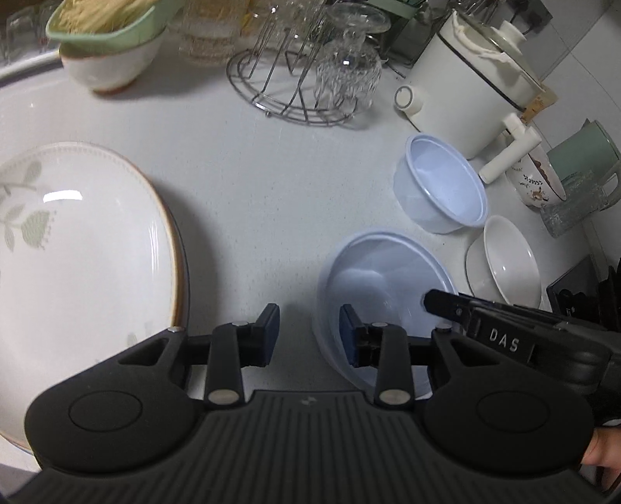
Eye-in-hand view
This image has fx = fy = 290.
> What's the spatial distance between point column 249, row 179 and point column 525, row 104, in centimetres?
36.5 cm
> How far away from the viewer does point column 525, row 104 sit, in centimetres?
27.4 cm
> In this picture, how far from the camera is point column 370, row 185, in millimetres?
285 mm
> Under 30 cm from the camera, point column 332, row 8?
Yes
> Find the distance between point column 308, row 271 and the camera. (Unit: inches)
8.6 in
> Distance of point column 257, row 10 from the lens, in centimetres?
25.2 cm
